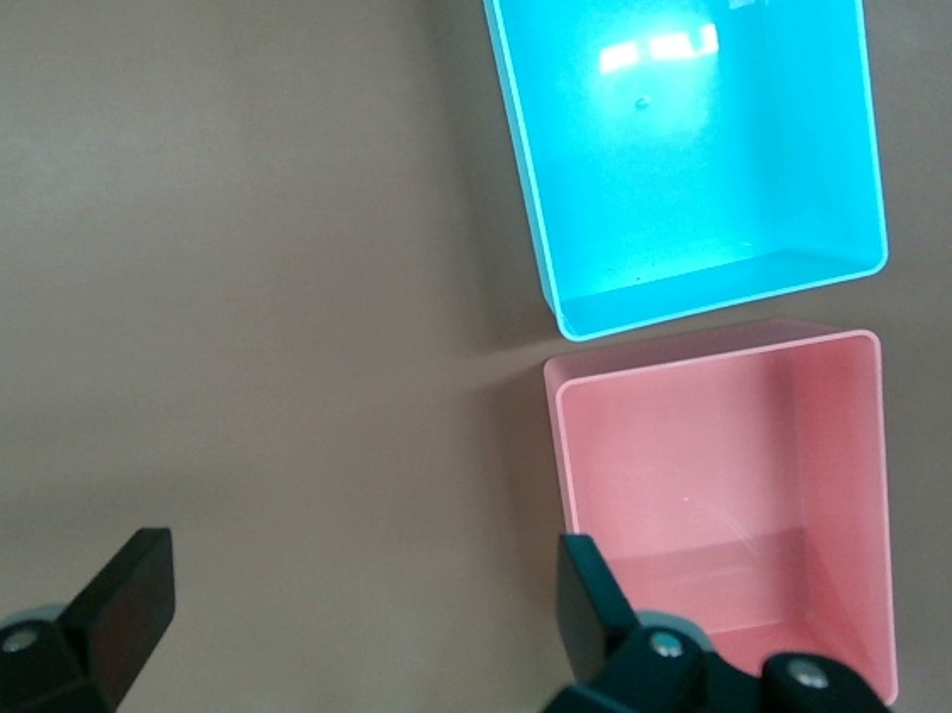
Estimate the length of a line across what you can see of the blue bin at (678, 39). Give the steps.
Real size ≈ 24.4 cm
Opposite edges: (510, 122), (869, 85)
Size in the image = √((869 − 510)² + (122 − 85)²) = 361 px
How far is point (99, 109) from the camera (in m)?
0.541
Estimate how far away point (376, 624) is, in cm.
62.2
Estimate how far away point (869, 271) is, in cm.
45.8
